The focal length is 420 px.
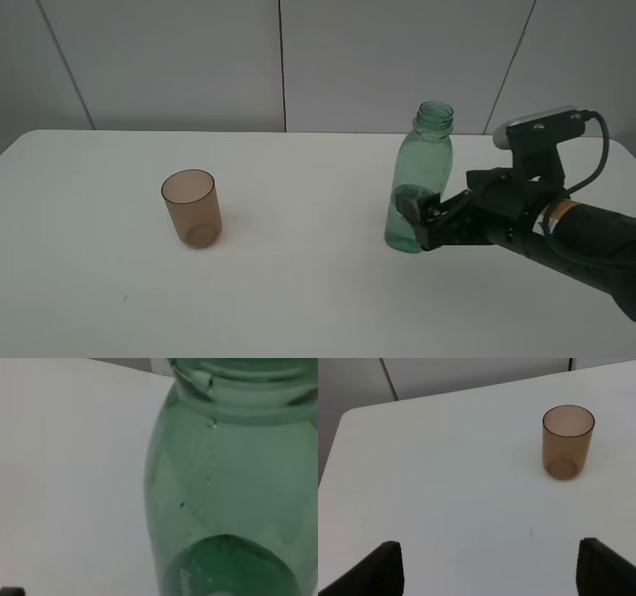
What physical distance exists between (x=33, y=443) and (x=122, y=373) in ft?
0.48

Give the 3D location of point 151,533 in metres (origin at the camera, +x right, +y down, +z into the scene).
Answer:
(-0.006, 0.045, 0.333)

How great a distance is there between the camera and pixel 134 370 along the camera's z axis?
509 millimetres

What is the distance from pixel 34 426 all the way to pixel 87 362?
0.13 metres

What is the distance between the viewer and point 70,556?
0.32 meters

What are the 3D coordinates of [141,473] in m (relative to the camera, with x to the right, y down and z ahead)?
(-0.015, -0.003, 0.382)

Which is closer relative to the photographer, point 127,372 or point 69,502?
point 69,502

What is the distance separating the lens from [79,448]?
0.41m

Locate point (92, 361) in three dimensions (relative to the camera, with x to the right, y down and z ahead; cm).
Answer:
(-7.9, -13.8, 52.5)

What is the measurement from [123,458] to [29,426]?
0.357ft

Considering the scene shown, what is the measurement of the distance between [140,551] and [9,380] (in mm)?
284

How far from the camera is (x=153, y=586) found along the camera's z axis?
11.63 inches

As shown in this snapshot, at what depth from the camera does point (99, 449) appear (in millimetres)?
406

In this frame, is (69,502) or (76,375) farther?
(76,375)

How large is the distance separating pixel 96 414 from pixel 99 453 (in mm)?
63

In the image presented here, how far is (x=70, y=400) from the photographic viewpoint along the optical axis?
46.6 centimetres

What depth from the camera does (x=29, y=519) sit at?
345 millimetres

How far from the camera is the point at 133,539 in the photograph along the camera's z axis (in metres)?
0.33

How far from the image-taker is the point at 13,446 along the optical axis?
1.351ft

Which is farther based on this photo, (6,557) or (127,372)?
(127,372)

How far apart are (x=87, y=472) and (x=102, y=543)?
8.3cm
